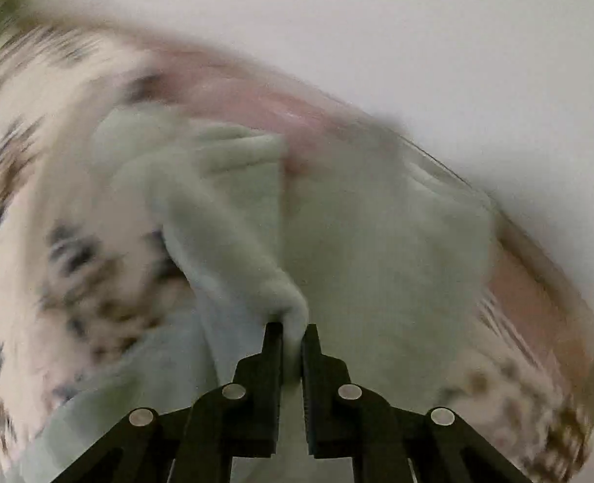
> Out of the surface at (392, 430) and the surface at (294, 342), which one is the farther away?
surface at (294, 342)
> Does the surface at (262, 447) fall at a range of less than 150 millimetres from the camera?
Yes
> How far is the surface at (319, 361) from the surface at (340, 432) in mm? Digits only.
27
> How far does the camera sit from the surface at (319, 361) in mm? Digits only.
87
> I'm wondering how far the surface at (392, 430) is from the surface at (83, 468). Measure in mm. Digits only.
73
> From where the camera sits, does the surface at (83, 468) lie nearer than the surface at (340, 432)?
Yes
> How far is the surface at (294, 342) to the surface at (262, 447) in mm? Digits only.
46
> does the surface at (196, 431) exceed 30 millimetres in distance from the camera
Yes
